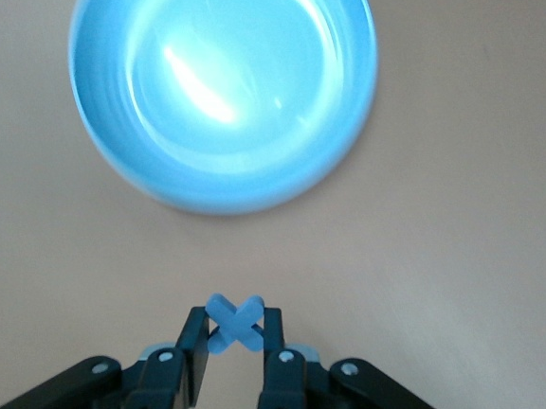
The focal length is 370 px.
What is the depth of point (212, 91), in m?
0.251
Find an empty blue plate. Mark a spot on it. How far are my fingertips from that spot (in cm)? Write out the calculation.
Where the fingertips would meet: pixel (234, 342), depth ≈ 16.4 cm
Empty blue plate: pixel (227, 86), depth ≈ 25.1 cm
Ahead = object depth − fingertip depth = 25.1 − 16.4 = 8.7 cm
Right of the fingertips ≈ -1.1 cm
Down from the fingertips ≈ -14.3 cm
Distance = √(ahead² + right² + down²) = √(8.7² + (-1.1)² + (-14.3)²) = 16.8 cm
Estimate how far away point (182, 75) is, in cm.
25.2
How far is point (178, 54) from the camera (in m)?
0.252
